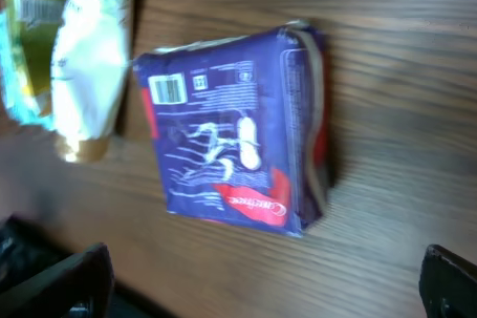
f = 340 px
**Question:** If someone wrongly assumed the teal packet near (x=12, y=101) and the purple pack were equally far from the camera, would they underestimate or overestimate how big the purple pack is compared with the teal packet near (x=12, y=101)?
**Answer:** Overestimate.

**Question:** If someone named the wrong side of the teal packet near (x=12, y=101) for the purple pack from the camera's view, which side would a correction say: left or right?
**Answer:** Right.

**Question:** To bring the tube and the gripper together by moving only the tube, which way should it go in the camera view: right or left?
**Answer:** Right.

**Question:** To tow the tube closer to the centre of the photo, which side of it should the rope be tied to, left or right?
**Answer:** Right.

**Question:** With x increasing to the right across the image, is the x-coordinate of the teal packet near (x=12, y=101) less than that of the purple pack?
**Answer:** Yes.

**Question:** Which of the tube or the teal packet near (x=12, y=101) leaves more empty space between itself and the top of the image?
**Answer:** The teal packet.

